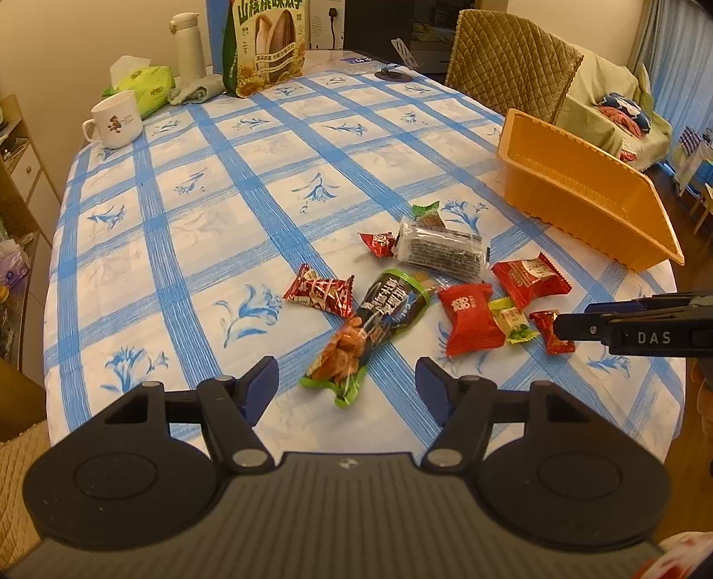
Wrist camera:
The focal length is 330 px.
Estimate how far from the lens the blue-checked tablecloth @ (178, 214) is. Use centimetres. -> roughly 32.7 cm
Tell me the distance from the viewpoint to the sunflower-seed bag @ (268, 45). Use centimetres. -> roughly 49.9 cm
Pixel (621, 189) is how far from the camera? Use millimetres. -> roughly 379 mm
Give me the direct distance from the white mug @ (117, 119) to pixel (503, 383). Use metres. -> roughly 0.623 m
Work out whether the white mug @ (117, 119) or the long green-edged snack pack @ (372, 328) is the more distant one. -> the white mug
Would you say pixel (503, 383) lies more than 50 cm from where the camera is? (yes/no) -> no
